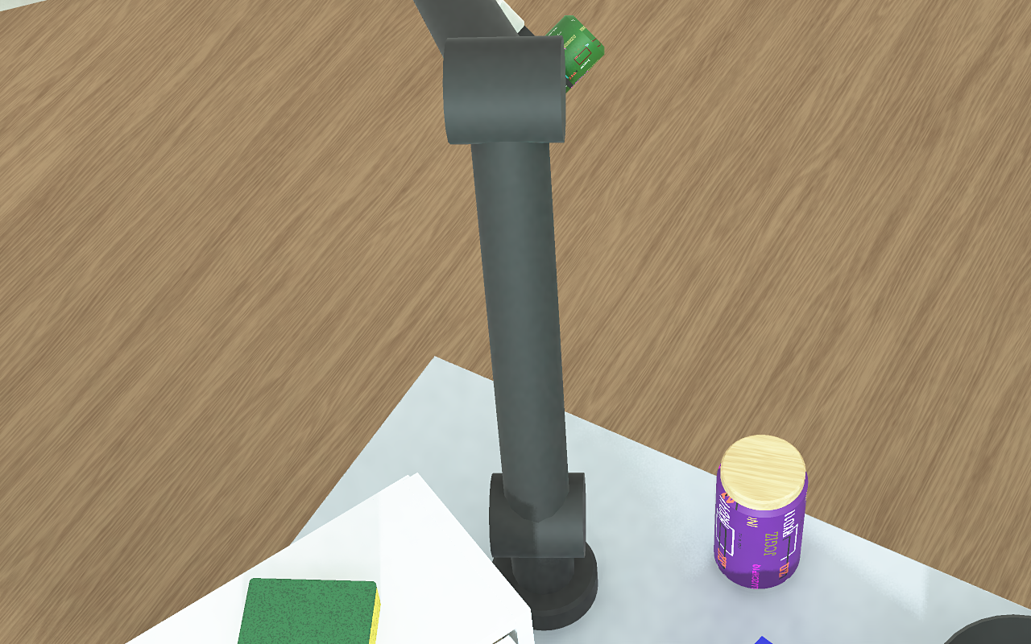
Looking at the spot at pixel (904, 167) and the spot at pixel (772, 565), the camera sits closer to the spot at pixel (772, 565).
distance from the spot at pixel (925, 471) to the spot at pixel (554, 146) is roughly 97 cm
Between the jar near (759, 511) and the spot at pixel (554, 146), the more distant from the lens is the spot at pixel (554, 146).
